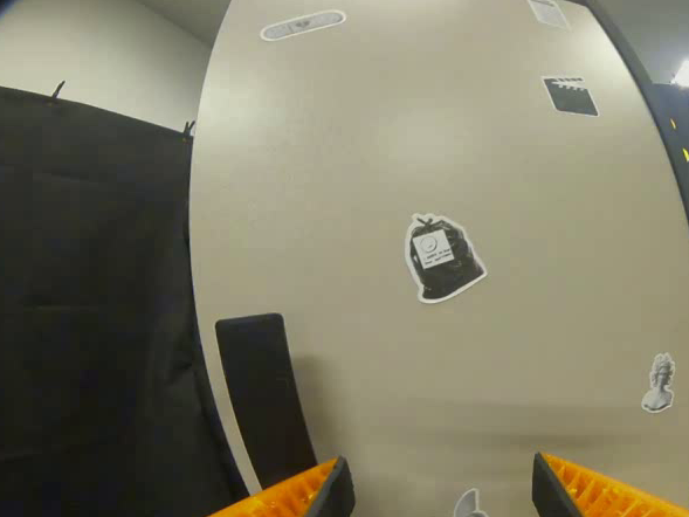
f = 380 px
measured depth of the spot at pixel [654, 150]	23 cm.
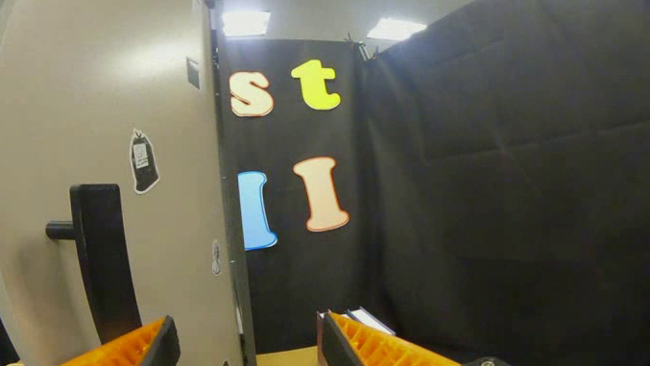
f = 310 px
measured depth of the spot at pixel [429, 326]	95 cm.
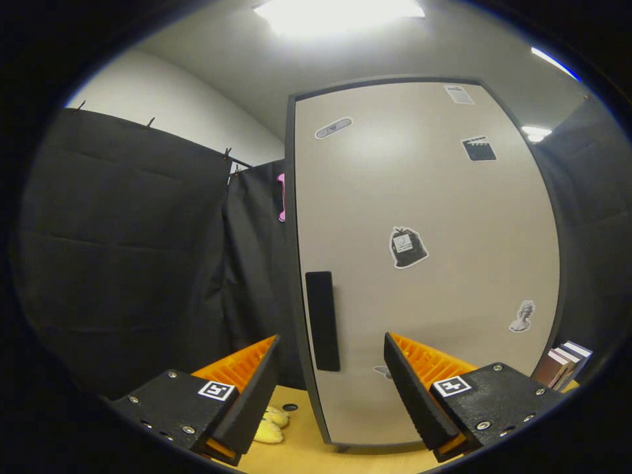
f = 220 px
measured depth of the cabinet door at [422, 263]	21 cm.
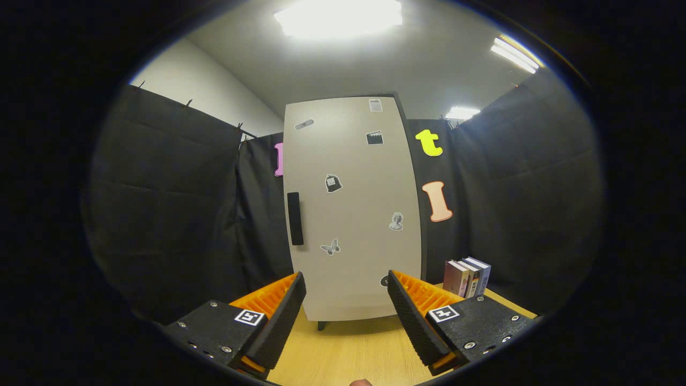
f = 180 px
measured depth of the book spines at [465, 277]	46 cm.
